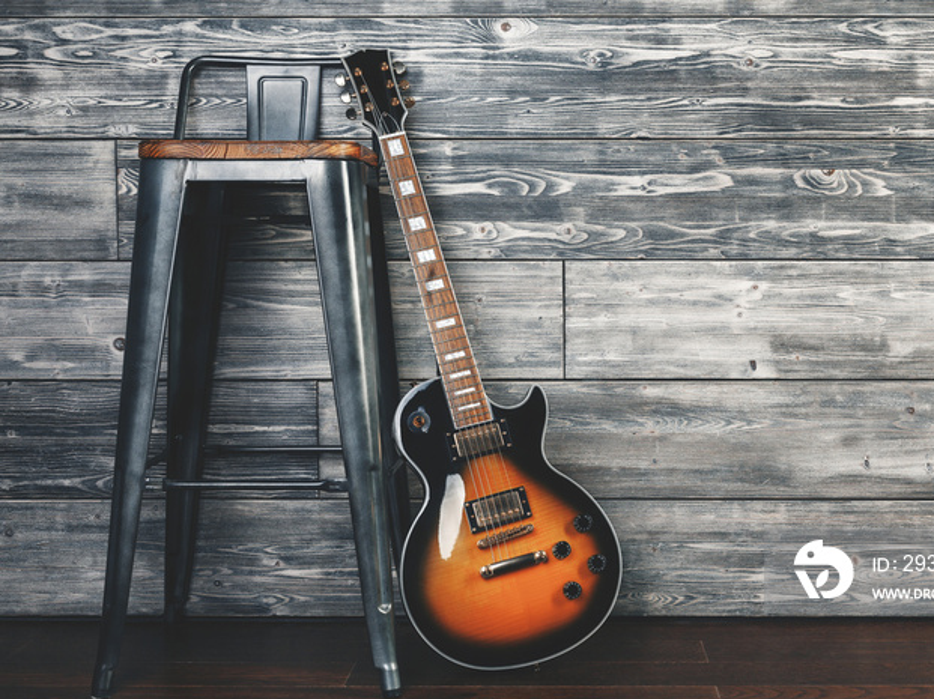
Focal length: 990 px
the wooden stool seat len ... 0.35 m
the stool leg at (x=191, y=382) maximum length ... 0.73 m
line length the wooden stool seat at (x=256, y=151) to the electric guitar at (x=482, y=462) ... 0.58 m
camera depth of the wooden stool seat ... 1.47 m
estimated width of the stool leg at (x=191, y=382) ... 0.07 m
